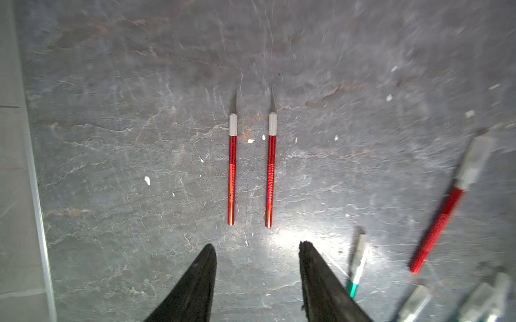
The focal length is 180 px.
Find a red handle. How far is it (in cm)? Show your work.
Location: (452, 201)
Endpoints: (412, 272), (459, 189)
Apparent size = sqrt((459 - 412)^2 + (272 - 189)^2) = 95 px
Actual size: about 9.2 cm
Distance = focal length * actual size / apparent size = 180 * 9.2 / 95 = 17.4 cm
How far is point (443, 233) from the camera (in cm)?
18.5
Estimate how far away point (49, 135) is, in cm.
21.3
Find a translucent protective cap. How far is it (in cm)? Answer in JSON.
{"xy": [420, 297], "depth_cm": 19.7}
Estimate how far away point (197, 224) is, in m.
0.213
